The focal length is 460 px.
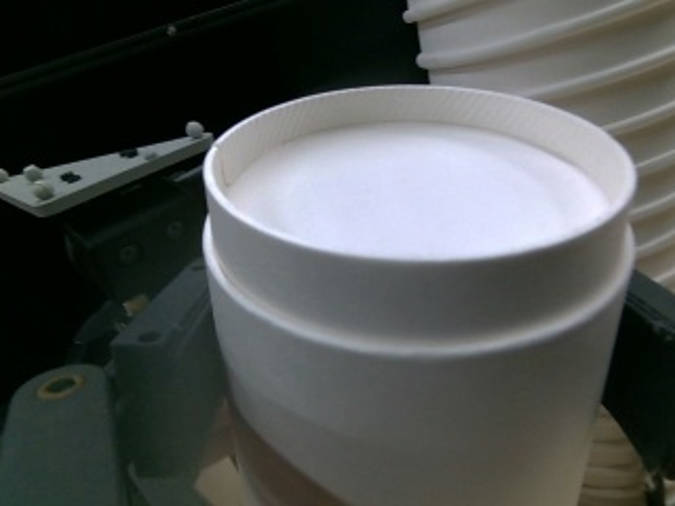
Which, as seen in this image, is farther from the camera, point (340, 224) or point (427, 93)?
point (427, 93)

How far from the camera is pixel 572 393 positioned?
0.06m

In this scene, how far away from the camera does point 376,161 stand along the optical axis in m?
0.08

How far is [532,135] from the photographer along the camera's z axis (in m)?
0.08

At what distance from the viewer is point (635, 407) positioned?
0.245 feet

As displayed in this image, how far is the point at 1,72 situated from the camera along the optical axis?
3.519 ft

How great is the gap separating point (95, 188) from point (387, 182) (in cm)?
12.4

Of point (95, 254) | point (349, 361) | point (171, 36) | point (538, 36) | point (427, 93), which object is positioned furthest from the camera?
point (171, 36)

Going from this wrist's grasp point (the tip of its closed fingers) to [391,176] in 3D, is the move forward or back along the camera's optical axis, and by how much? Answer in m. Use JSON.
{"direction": "back", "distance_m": 0.032}

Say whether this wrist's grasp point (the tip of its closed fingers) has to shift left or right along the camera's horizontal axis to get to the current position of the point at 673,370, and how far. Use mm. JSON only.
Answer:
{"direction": "right", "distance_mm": 36}

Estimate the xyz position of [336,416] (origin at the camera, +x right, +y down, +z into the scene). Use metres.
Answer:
(0.000, 0.021, 0.060)

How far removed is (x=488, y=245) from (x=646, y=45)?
89 millimetres

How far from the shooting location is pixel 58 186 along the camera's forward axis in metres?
0.16

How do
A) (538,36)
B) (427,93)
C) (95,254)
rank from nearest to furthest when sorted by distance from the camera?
(427,93), (538,36), (95,254)

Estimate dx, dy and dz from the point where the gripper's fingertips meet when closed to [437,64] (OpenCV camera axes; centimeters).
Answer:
(1.6, -6.4, 2.6)

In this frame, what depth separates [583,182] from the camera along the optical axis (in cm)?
7.3

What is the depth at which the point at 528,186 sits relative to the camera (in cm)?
7.4

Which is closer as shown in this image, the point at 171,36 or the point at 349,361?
the point at 349,361

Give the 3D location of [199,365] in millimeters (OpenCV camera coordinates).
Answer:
(-22, 18, 74)

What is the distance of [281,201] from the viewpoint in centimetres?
7.5

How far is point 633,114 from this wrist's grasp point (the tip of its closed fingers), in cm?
7.7

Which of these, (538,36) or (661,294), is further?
(538,36)

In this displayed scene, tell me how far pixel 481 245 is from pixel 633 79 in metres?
0.09

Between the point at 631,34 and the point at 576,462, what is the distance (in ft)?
0.33

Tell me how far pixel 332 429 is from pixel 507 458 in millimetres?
24

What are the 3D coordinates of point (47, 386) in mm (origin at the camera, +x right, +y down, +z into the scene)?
(-40, 19, 66)

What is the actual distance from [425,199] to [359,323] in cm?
2.9
